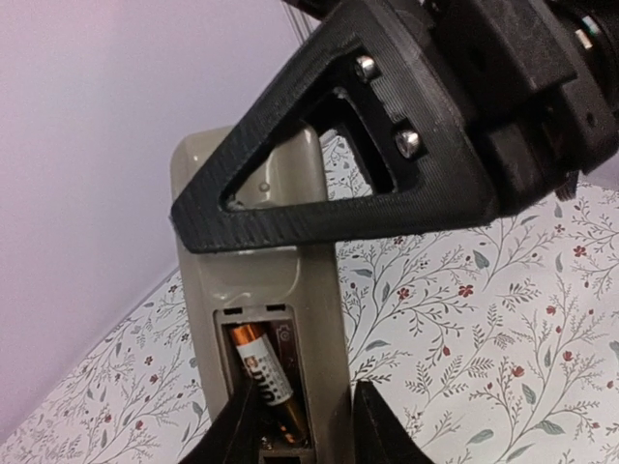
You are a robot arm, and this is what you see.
- pixel column 282, row 314 or pixel column 28, row 293 in front: pixel column 282, row 314
- pixel column 438, row 295 z distance from camera (centimeters): 35.9
- camera range to pixel column 356, row 150 (centimeters): 11.1
- point-to-point distance pixel column 114, row 311–pixel column 445, row 360 (centimeters): 56.8
- camera-nearest of pixel column 114, row 311 and pixel column 445, row 360: pixel column 445, row 360
